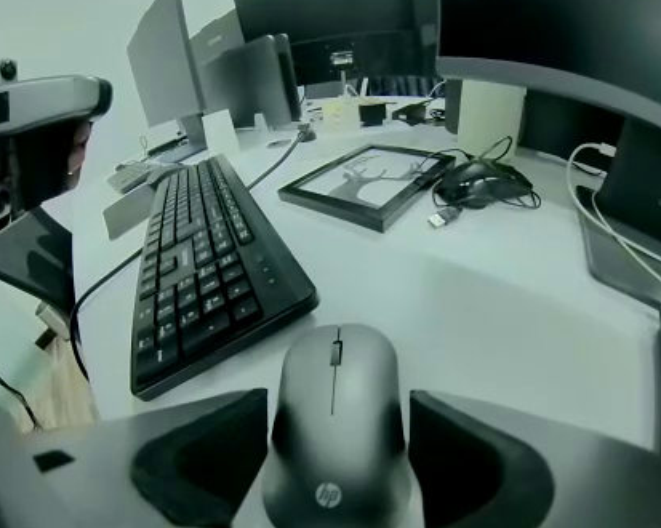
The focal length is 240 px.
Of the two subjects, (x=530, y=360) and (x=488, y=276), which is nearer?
(x=530, y=360)

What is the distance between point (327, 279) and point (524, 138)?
0.395 m

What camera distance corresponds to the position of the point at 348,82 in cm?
66.8

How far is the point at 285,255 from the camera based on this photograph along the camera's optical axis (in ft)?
0.590

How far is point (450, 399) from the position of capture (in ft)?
0.226

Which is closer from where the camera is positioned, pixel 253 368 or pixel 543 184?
pixel 253 368

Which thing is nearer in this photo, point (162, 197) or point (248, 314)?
point (248, 314)

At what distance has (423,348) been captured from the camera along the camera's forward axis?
13.1 centimetres

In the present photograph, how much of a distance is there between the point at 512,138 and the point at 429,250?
24.1 cm

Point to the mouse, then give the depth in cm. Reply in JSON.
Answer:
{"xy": [335, 429], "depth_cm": 7.6}

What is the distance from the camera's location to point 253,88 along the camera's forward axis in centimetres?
59.0

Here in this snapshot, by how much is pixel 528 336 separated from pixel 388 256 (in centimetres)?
11.8

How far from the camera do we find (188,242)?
22.2 cm

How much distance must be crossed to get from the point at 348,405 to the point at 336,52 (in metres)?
0.871

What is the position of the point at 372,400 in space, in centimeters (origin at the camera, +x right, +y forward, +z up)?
(1.5, 8.3, -5.2)

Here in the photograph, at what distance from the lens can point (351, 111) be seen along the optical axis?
40.4cm

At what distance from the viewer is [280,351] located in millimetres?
145

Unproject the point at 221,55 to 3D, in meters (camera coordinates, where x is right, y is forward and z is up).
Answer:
(-0.332, 0.561, 0.624)
